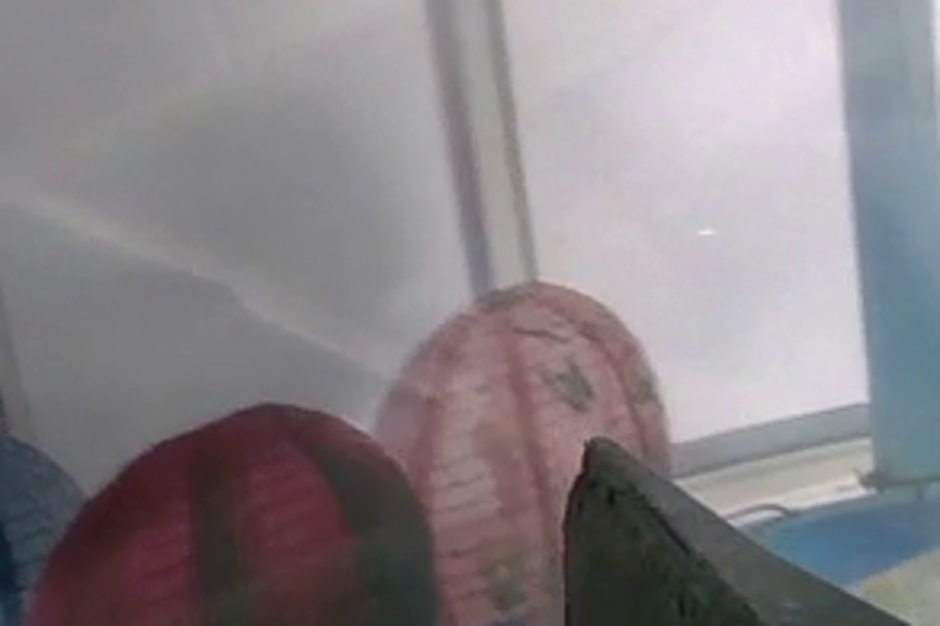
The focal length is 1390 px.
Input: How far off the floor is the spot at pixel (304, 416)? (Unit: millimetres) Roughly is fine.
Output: 0
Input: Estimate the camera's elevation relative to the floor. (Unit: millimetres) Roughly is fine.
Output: 152
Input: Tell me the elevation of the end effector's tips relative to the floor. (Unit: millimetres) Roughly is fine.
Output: 26
